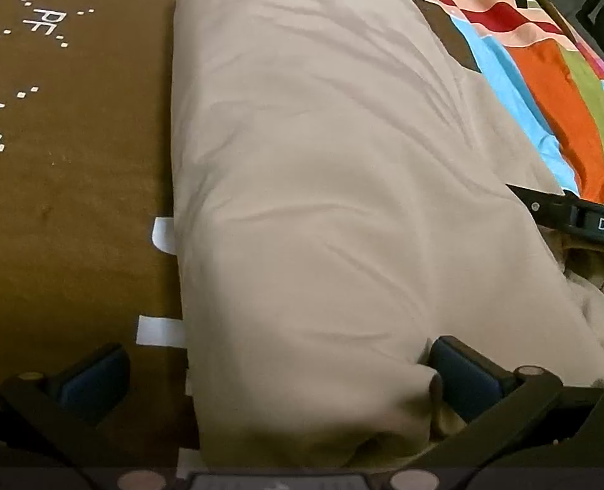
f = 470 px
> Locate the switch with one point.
Not in this picture
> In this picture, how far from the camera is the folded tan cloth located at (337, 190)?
Around 15.9 cm
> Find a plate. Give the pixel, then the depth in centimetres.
No plate visible
